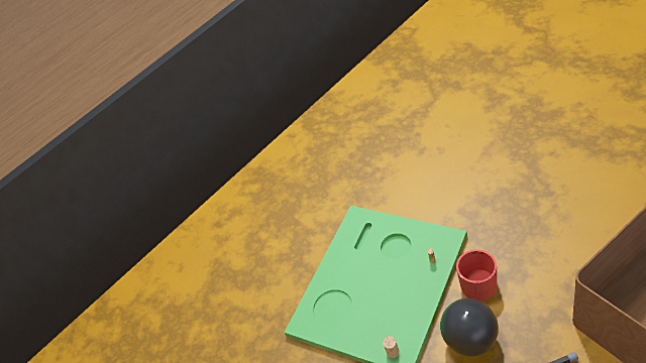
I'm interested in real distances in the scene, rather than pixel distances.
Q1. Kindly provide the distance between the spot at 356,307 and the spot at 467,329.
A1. roughly 16.2 cm

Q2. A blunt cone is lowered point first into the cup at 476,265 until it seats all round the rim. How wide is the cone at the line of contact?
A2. roughly 4.3 cm

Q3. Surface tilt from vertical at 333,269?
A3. roughly 90°

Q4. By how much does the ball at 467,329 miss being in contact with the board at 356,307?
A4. roughly 2.2 cm

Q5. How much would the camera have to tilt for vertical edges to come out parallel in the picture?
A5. roughly 46°

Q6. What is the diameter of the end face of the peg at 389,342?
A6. roughly 1.6 cm

